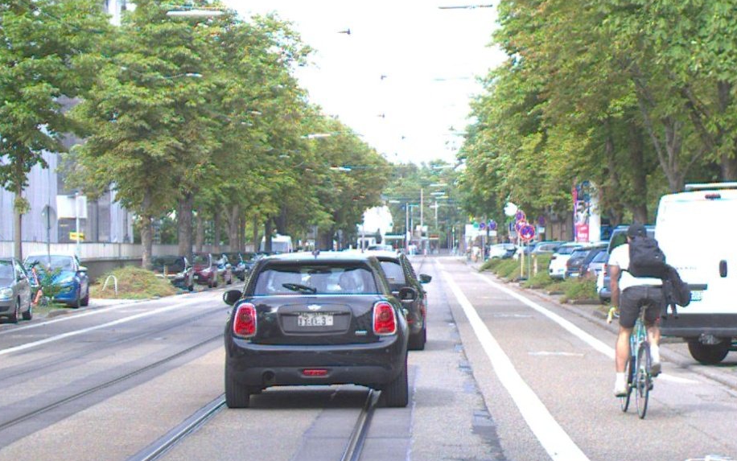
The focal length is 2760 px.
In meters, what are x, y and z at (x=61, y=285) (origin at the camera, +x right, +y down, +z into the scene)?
(-7.65, 1.36, 68.54)

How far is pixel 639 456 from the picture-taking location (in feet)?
65.8

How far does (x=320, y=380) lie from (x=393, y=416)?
717 mm

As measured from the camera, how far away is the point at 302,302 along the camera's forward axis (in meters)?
24.5

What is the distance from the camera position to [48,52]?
66337 mm

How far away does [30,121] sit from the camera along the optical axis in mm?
65891

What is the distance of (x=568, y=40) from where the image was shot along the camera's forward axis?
71493 mm

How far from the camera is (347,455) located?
64.8 feet

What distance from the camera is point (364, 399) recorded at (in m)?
26.8

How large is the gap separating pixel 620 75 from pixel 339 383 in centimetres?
4810

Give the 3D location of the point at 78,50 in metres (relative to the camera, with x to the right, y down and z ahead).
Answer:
(-6.97, -4.31, 66.21)

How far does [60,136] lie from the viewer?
65355mm

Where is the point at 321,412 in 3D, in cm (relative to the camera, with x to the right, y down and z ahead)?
(-43, 163, 2482)

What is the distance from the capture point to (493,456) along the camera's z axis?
19.9m
